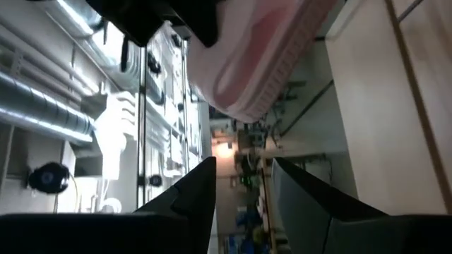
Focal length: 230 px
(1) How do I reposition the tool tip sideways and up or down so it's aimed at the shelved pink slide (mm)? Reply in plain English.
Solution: Slide 1 mm left and 40 mm up.
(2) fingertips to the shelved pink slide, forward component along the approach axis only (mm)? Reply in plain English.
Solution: 67 mm ahead.
